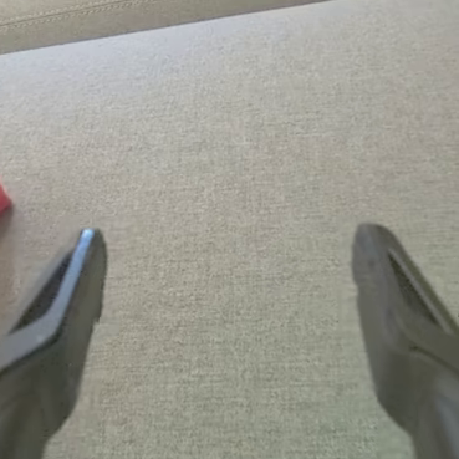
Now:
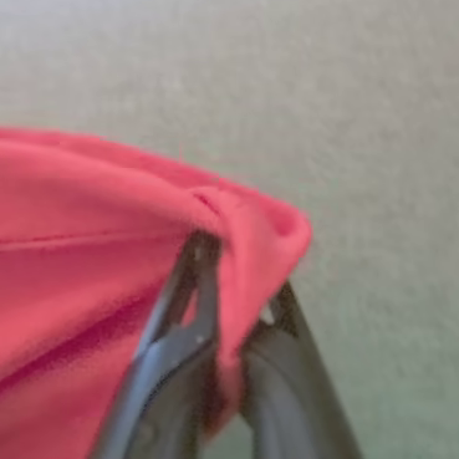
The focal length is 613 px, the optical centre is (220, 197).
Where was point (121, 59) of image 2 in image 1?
[195, 122]
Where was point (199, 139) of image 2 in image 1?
[266, 186]
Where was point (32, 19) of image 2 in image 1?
[116, 90]
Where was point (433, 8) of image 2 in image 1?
out of view
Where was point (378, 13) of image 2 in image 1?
[417, 85]
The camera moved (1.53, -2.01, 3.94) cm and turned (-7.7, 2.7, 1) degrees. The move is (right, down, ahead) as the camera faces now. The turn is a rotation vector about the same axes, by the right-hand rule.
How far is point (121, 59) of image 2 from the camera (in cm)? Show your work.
Match in image 1: (195, 122)
Lens distortion: small
Without the rotation = (195, 122) rotated by (7.7, -2.7, -1) degrees = (163, 37)
Shift in x = 163 - 121 = 42 px
Pixels from centre = 163 - 220 = -57 px
Depth = (focal length × move right - pixels from centre × move ahead) / shift = (613 × 1.53 - (-57) × 3.94) / 42 = (937.89 - (-224.58)) / 42 = 1162.47 / 42 = 27.7 cm
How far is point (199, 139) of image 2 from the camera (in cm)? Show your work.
Match in image 1: (266, 186)
Lens distortion: small
Without the rotation = (266, 186) rotated by (7.7, -2.7, -1) degrees = (236, 102)
Shift in x = 236 - 199 = 37 px
Pixels from centre = 236 - 220 = 16 px
Depth = (focal length × move right - pixels from centre × move ahead) / shift = (613 × 1.53 - 16 × 3.94) / 37 = (937.89 - 63.04) / 37 = 874.85 / 37 = 23.6 cm
